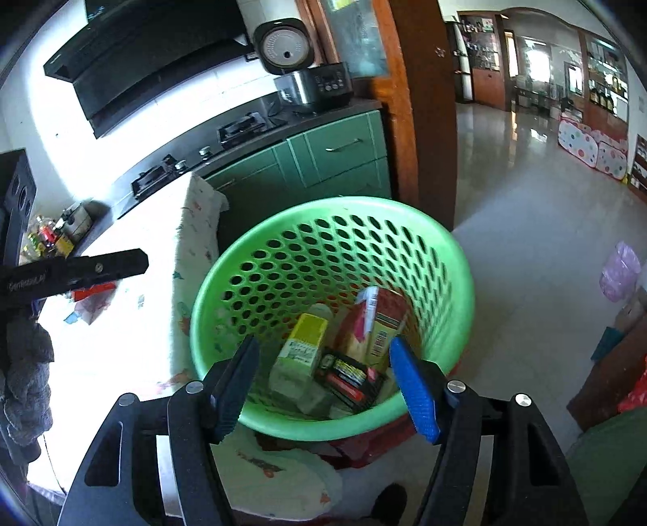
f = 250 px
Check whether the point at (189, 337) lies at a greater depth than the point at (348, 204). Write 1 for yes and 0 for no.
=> 0
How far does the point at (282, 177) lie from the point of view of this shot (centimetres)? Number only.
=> 84.8
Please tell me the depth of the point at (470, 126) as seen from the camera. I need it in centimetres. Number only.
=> 244.3
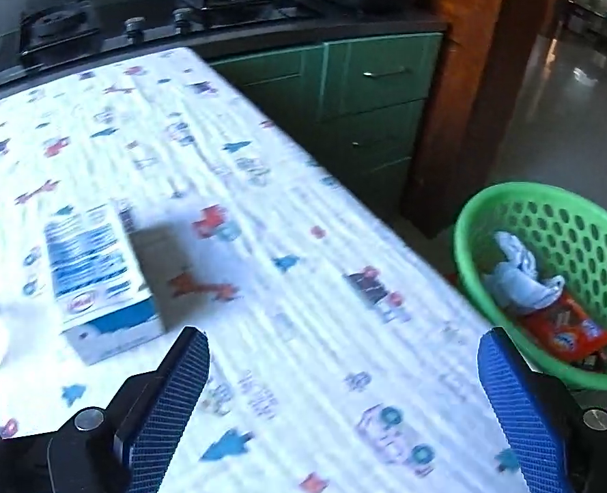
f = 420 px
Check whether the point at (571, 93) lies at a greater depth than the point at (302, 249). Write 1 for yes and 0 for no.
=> 1
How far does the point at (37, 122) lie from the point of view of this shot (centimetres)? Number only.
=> 46.1
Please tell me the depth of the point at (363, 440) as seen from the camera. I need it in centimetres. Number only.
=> 22.9
